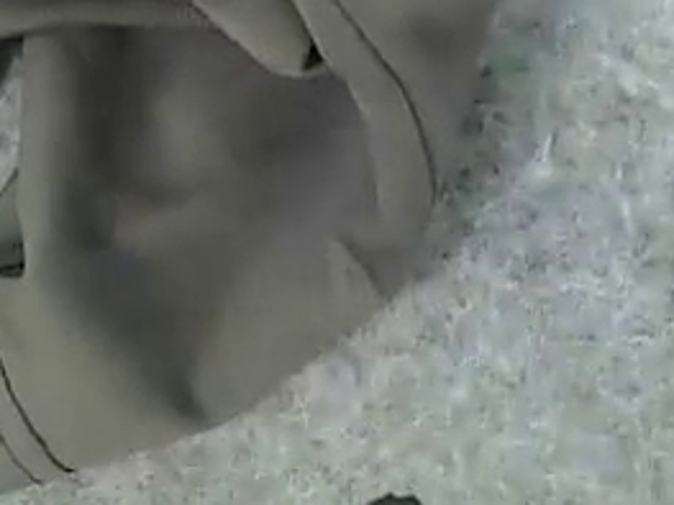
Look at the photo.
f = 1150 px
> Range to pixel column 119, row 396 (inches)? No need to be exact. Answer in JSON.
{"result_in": 9}
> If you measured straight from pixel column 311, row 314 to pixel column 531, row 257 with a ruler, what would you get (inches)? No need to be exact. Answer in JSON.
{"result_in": 2}
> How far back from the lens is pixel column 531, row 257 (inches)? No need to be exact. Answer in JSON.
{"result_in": 9}
